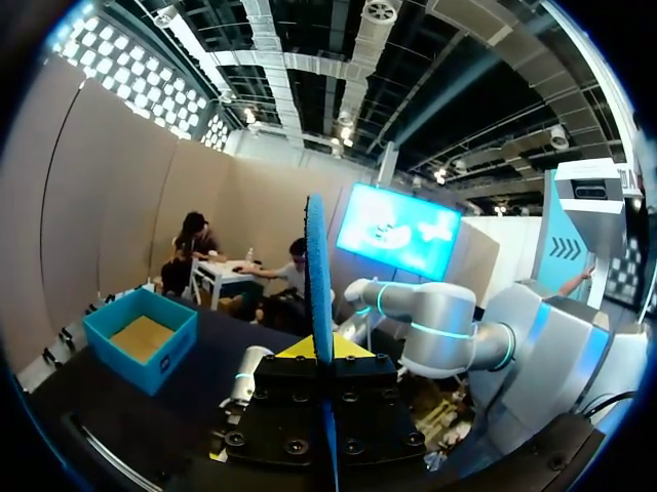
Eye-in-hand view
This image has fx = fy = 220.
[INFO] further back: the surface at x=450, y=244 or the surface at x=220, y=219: the surface at x=220, y=219
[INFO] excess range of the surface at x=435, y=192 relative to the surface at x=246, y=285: 4.72 m
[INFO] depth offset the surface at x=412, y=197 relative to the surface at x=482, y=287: -0.57 m
